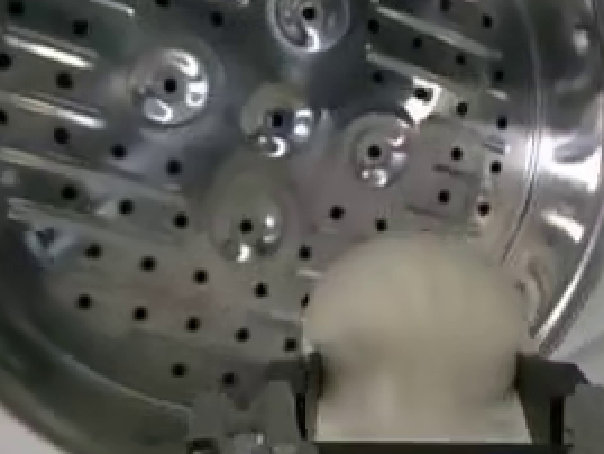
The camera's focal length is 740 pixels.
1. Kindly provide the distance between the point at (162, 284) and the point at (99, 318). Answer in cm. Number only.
3
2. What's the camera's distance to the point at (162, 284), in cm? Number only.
35
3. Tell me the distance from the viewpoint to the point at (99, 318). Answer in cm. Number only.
35
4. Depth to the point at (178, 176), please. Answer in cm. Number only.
34
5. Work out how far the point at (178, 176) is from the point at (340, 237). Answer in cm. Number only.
8
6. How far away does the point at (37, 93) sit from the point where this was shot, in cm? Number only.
32
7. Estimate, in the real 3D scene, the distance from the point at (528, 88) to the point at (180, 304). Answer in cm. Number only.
21
